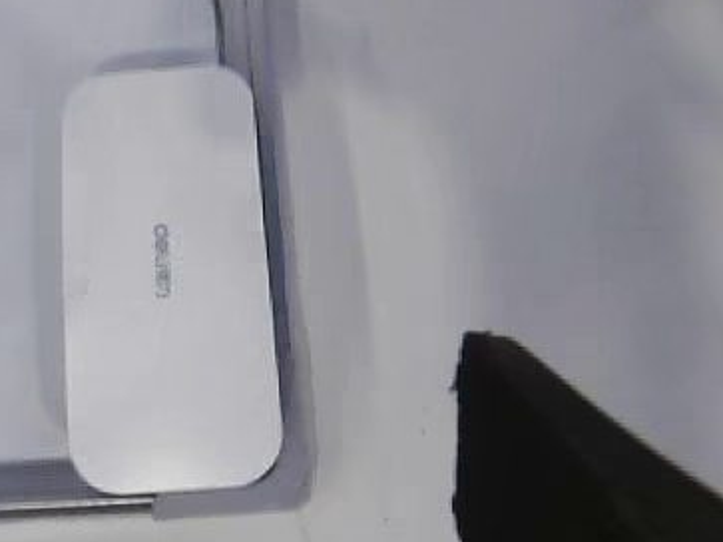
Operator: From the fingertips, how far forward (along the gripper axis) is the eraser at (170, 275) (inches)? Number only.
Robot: 6
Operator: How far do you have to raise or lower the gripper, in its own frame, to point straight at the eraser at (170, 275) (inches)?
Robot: down: 3
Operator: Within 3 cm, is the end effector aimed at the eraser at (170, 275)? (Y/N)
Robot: N
